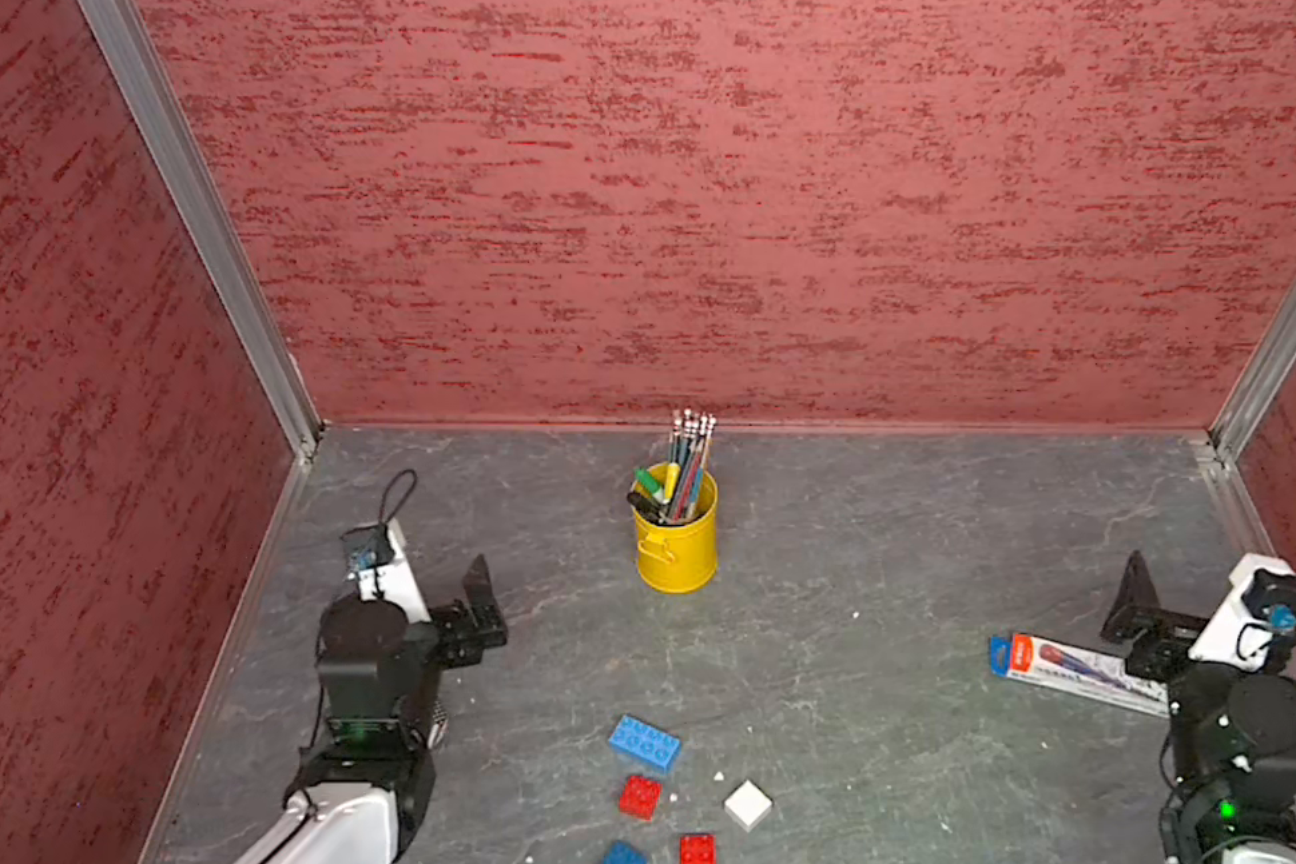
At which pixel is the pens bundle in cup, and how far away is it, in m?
(668, 494), 1.018 m
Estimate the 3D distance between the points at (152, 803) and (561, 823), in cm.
41.2
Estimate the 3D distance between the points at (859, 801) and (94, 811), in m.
0.69
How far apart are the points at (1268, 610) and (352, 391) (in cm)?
104.1
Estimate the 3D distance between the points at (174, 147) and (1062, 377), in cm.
100.5
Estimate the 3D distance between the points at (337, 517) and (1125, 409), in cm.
99.4
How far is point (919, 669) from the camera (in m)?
1.02
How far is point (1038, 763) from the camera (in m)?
0.95
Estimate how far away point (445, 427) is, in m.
1.25
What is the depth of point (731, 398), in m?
1.23
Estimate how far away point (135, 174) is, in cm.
92.6
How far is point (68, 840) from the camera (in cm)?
82.8
